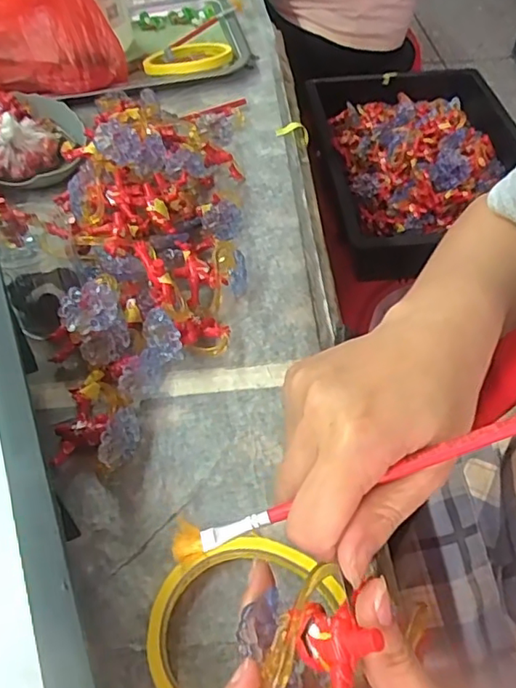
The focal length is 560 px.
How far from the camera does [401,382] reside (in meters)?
0.226

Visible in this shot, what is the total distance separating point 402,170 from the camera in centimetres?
79.5

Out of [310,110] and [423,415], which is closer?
[423,415]

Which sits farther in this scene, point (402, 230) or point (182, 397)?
point (402, 230)

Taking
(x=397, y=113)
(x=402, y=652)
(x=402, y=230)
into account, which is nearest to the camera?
(x=402, y=652)

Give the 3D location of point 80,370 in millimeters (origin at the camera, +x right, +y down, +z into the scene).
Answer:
(-125, 18, 392)

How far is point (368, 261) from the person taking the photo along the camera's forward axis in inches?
29.17

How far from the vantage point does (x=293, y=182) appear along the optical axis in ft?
1.660

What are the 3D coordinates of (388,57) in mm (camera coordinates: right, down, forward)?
(255, -561, 1080)

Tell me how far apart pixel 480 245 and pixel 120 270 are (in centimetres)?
23.3

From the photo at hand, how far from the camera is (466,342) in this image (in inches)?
9.86

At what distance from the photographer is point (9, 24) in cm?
52.4

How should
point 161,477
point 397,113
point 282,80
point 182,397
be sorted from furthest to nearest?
point 397,113 → point 282,80 → point 182,397 → point 161,477

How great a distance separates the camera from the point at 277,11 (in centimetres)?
100.7

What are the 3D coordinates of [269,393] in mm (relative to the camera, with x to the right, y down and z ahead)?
(7, 32, 373)

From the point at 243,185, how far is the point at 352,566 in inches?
14.66

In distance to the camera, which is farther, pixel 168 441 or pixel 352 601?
pixel 168 441

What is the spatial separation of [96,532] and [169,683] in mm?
87

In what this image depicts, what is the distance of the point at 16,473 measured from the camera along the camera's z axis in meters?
0.246

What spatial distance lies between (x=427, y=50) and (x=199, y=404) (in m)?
1.956

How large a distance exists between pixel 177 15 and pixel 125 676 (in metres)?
0.701

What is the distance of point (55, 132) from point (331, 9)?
70.4cm

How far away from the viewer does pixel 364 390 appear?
0.222 metres
